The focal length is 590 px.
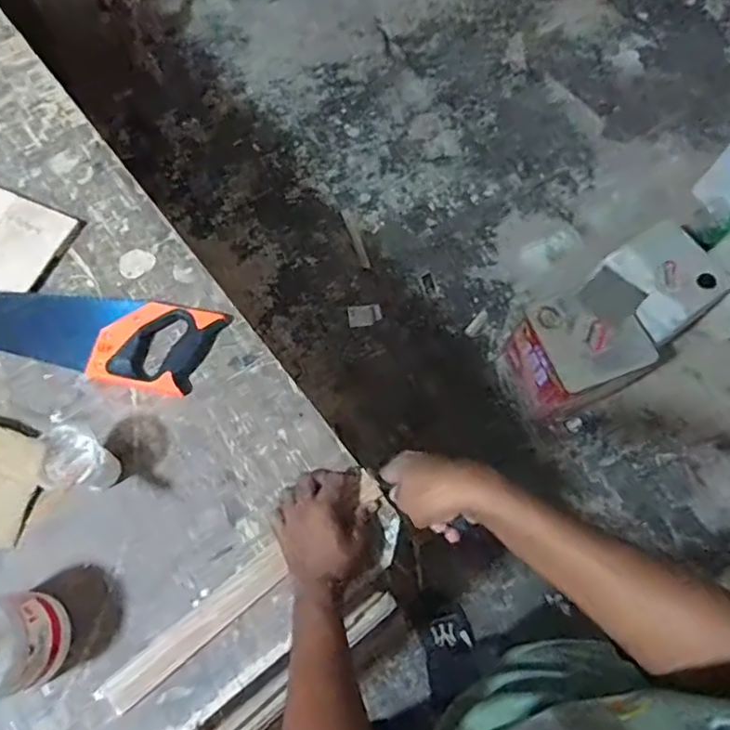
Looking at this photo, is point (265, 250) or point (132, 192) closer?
point (132, 192)

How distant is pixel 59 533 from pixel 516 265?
4.780 feet

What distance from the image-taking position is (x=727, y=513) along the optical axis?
1528 millimetres

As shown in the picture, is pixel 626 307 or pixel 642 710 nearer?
pixel 642 710

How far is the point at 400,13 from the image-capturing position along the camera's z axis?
2139 mm

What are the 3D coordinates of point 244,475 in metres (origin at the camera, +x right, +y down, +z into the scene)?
(-0.145, 0.132, 0.707)

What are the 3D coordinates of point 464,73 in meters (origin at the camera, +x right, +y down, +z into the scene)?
(0.344, -1.014, 2.065)

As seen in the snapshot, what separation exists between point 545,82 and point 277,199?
104.3 cm

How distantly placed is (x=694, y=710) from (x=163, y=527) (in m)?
0.534

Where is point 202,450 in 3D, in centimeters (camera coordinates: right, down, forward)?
(-19.9, 10.4, 71.5)

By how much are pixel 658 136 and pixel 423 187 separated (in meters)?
0.788

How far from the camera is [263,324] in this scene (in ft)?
5.548

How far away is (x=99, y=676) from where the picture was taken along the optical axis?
0.629 metres

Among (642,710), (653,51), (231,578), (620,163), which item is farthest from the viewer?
(653,51)

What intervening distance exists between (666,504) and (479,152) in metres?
1.165

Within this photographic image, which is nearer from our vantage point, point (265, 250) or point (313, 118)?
point (265, 250)

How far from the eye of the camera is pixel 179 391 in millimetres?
732

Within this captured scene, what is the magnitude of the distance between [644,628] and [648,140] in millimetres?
1874

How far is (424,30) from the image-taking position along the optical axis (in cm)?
212.2

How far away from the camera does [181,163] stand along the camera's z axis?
75.61 inches

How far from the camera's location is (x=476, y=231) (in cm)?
180.6

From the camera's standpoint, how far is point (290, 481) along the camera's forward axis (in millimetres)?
703

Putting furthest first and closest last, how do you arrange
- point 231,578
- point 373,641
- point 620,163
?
point 620,163 > point 373,641 > point 231,578
